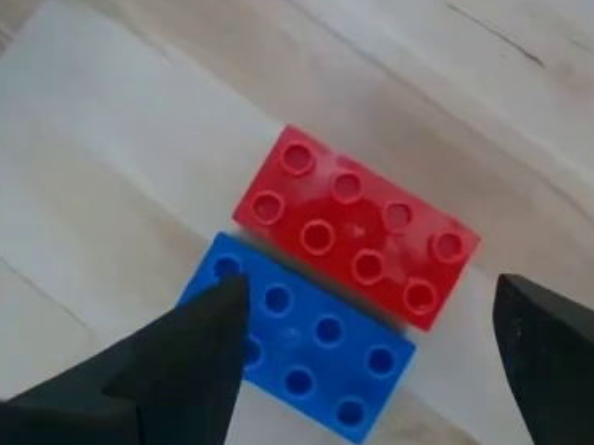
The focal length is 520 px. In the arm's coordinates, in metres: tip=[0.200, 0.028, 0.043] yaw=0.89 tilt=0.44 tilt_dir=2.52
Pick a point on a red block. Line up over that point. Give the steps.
Red block: at (356, 245)
Where the gripper would land: (367, 286)
Gap right in the picture ~ -0.003 m
Gap up in the picture ~ 0.012 m
Picture right, in the arm's axes = (cos(yaw), sin(yaw)) = (cos(0.89), sin(0.89)) = (0.629, 0.777)
Picture up, in the arm's axes = (-sin(yaw), cos(yaw)) = (-0.777, 0.629)
Move = gap right * picture right + gap up * picture up = -0.003 * (0.629, 0.777) + 0.012 * (-0.777, 0.629) = (-0.011, 0.005) m
New position = tip + move = (0.200, 0.028) + (-0.011, 0.005) = (0.189, 0.033) m
Length of the move = sqrt((-0.011)**2 + 0.005**2) = 0.012 m
Already lined up (within 0.02 m)? 0.012 < 0.02, so yes
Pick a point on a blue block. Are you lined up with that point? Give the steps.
Blue block: at (316, 350)
Where the gripper would land: (367, 286)
Gap right in the picture ~ -0.015 m
Gap up in the picture ~ -0.017 m
Picture right, in the arm's axes = (cos(yaw), sin(yaw)) = (cos(0.89), sin(0.89)) = (0.629, 0.777)
Picture up, in the arm's axes = (-sin(yaw), cos(yaw)) = (-0.777, 0.629)
Move = gap right * picture right + gap up * picture up = -0.015 * (0.629, 0.777) + (-0.017) * (-0.777, 0.629) = (0.004, -0.022) m
New position = tip + move = (0.200, 0.028) + (0.004, -0.022) = (0.204, 0.006) m
Length of the move = sqrt(0.004**2 + (-0.022)**2) = 0.022 m
Lined up (within 0.02 m)? 0.022 >= 0.02, so no
